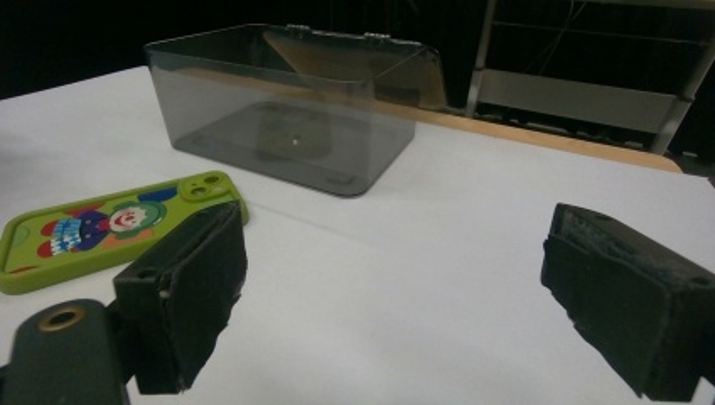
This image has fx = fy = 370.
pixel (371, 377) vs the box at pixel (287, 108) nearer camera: pixel (371, 377)
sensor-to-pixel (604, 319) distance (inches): 3
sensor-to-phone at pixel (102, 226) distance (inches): 10
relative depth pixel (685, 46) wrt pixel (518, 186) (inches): 42
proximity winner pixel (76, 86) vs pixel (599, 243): pixel (599, 243)
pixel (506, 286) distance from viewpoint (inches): 9
